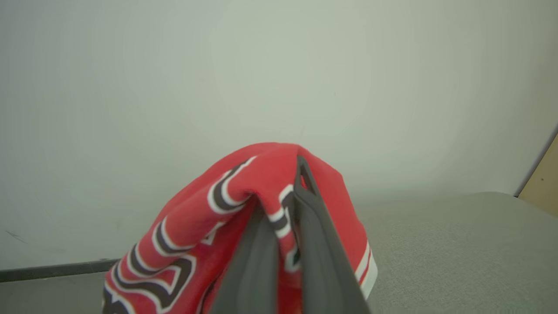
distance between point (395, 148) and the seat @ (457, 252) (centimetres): 32.0
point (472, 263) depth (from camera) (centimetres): 40.0
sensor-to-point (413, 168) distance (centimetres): 68.7
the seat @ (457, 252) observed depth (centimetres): 42.1
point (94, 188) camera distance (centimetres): 54.4
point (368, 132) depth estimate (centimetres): 60.4
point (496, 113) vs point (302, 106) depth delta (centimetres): 9.2
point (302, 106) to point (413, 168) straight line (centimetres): 42.2
